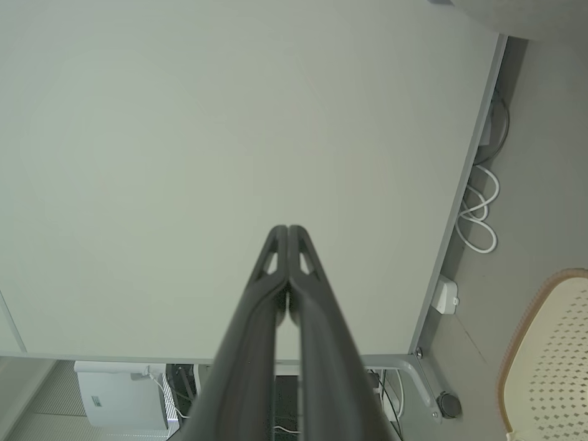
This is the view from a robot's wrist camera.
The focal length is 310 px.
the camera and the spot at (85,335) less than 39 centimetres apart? No
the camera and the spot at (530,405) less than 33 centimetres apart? No
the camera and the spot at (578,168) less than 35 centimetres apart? No
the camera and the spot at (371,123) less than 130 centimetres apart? Yes
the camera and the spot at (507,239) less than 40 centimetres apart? No
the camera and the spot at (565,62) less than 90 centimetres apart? Yes
